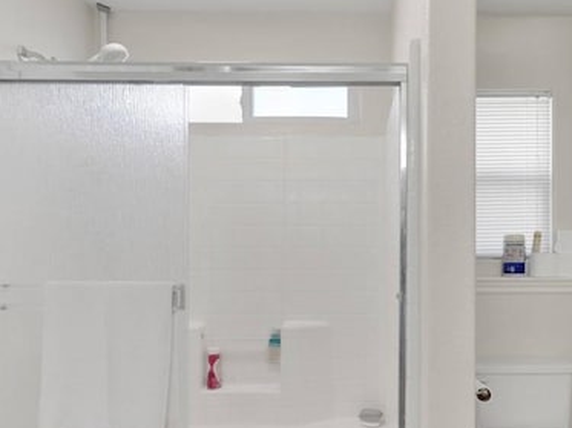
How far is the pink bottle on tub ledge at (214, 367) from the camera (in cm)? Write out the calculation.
Edges: (213, 349), (213, 390)
Real span ≈ 20.3 cm
Apparent span = 390 − 349 = 41 px
Focal length ≈ 470 px
Depth = focal length × real span / apparent span = 470 × 20.3 / 41 = 232.7 cm
